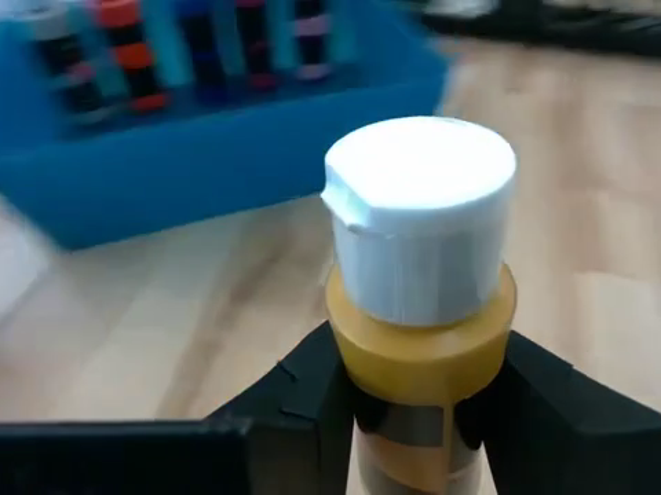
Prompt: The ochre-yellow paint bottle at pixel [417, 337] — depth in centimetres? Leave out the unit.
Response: 6.6

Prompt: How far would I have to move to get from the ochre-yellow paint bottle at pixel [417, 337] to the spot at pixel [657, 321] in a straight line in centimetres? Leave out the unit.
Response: 20.9

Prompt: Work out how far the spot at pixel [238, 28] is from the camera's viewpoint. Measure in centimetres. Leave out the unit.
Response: 33.0

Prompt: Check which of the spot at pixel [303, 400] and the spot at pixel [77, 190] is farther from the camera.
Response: spot at pixel [77, 190]

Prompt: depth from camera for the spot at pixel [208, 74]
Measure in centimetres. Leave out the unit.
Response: 33.7

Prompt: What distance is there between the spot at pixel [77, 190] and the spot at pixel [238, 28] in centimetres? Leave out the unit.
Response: 17.6

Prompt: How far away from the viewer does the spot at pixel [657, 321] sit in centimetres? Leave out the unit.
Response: 20.8

